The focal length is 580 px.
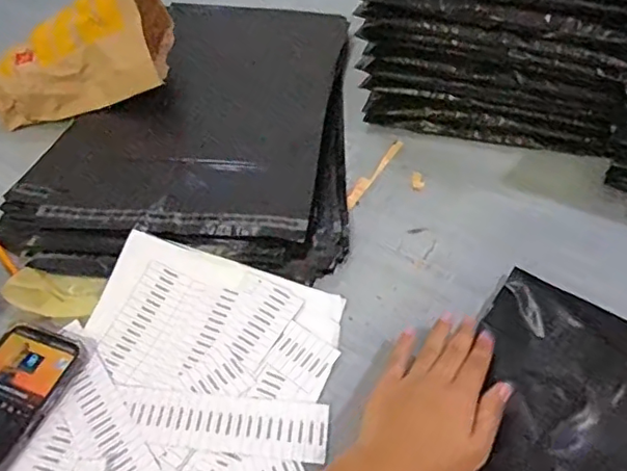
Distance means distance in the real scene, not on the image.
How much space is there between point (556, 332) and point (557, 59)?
0.28 meters

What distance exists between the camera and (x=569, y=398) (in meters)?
0.44

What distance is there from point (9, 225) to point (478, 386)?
0.48 meters

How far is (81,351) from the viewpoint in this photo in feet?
1.61

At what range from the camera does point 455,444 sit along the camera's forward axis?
1.286 ft

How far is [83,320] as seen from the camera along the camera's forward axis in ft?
1.70

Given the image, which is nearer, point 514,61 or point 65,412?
point 65,412

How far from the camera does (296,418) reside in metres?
0.45

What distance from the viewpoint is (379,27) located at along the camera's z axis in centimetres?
61.6

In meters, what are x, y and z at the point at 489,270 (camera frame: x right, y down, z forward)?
(0.161, 0.032, 0.551)

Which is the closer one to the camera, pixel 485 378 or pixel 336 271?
pixel 485 378

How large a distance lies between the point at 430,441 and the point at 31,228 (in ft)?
1.41

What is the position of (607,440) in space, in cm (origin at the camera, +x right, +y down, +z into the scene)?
(19.9, 13.8, 41.8)

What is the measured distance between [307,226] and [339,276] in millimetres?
57

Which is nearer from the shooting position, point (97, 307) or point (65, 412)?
point (65, 412)

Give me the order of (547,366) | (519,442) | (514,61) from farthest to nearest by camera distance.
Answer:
(514,61), (547,366), (519,442)

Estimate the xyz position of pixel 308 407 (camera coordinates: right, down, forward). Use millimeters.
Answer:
(-5, 133, 460)

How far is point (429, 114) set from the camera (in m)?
0.68

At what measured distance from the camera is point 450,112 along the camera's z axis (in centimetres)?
66.9

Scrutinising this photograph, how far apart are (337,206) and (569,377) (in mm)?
258

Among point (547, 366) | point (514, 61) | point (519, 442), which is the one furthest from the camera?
point (514, 61)

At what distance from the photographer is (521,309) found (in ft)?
1.67

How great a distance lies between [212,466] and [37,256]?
283 millimetres
